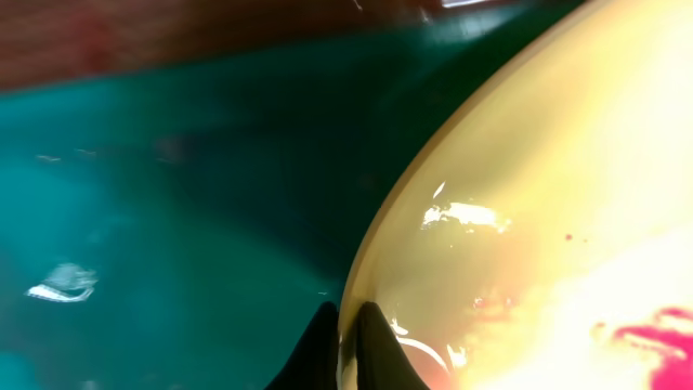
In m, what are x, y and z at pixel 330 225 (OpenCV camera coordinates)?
(-0.005, 0.008, 0.101)

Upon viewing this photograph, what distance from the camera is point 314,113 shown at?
89mm

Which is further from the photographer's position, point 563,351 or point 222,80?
point 563,351

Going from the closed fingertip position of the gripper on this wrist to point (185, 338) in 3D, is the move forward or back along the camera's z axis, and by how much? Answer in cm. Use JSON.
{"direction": "forward", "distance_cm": 2.8}

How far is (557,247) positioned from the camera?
97mm

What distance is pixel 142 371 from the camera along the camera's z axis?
5.10 inches

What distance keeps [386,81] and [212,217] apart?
61 mm

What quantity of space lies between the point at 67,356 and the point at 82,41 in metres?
0.11

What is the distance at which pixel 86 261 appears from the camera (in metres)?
0.11

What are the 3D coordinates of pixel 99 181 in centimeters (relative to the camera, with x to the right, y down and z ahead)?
(-7.2, -0.4, 10.0)

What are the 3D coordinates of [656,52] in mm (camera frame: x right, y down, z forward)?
(70, -32, 79)

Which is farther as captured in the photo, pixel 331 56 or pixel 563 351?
pixel 563 351

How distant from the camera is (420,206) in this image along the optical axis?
93 mm

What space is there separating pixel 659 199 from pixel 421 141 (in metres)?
0.06

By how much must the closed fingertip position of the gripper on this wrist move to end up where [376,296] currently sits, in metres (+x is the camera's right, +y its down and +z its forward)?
(0.009, -0.005, 0.005)

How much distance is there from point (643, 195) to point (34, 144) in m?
0.16

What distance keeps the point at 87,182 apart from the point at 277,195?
2.21 inches

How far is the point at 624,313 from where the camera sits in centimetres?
10.4

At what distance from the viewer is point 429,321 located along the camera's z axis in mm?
107

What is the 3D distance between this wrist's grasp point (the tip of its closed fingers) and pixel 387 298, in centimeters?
1.4

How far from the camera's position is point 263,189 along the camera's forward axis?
0.10 meters

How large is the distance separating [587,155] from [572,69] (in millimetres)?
22

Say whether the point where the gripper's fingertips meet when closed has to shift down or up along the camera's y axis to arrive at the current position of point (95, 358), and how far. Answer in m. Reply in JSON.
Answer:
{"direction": "down", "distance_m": 0.026}

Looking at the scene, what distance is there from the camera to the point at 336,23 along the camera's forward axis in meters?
0.08
